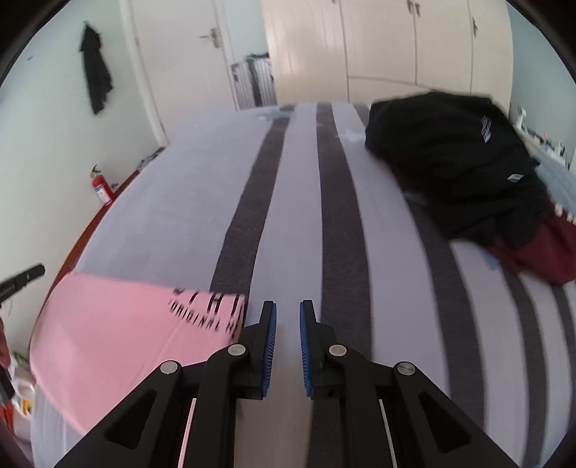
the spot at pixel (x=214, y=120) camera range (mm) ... 557
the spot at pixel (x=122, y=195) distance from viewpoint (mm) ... 339
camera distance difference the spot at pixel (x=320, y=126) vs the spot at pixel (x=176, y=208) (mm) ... 127
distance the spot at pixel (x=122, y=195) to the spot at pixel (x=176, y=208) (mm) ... 196
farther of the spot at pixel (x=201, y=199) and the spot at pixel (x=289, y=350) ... spot at pixel (x=201, y=199)
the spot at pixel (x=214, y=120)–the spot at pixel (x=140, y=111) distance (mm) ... 1702
